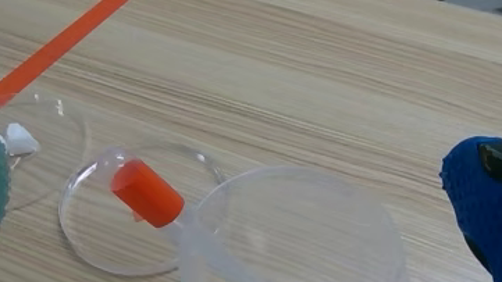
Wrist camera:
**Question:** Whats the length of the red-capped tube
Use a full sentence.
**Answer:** The longest visible dimension of the red-capped tube is 2.3 cm.

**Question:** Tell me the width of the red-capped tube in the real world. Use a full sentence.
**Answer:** Width-wise, the red-capped tube comes in at 1.3 cm.

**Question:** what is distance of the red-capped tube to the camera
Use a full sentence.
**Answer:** The camera is separated from the red-capped tube by 16.2 cm.

